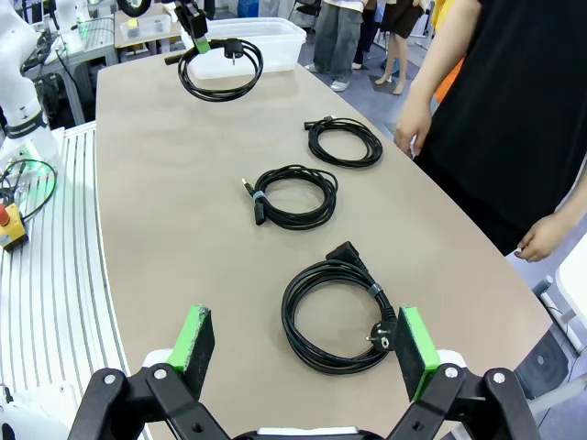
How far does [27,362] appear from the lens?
0.426 metres

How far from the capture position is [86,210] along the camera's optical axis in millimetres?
669

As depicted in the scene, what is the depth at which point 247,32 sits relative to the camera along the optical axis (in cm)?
90.4

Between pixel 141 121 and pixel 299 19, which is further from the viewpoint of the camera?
pixel 299 19

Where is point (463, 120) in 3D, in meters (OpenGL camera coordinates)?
(0.366, 0.235, -0.633)

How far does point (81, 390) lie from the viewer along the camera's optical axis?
423 millimetres

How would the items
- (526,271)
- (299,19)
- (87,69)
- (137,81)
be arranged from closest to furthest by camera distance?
(137,81), (526,271), (87,69), (299,19)

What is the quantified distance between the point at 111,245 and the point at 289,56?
27.13 inches

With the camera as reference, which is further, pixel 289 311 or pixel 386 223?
pixel 386 223

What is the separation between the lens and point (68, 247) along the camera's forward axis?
599 millimetres

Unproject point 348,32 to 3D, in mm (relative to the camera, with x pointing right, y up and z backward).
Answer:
(457, 1668, -2463)

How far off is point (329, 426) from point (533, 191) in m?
0.589

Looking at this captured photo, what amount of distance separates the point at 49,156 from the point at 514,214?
1.196m

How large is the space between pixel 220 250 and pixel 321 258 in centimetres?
14.4

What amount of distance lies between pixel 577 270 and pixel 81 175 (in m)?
1.204

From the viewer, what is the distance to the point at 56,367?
43.6cm

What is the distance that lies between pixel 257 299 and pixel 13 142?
814 millimetres

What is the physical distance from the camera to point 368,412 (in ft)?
1.094

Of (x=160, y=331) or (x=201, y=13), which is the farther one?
(x=201, y=13)

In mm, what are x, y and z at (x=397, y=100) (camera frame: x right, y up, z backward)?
(953, 1194, -2840)

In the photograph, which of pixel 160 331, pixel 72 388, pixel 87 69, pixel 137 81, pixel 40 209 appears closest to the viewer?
pixel 160 331

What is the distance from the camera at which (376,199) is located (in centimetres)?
56.6

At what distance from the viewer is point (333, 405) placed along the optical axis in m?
0.337
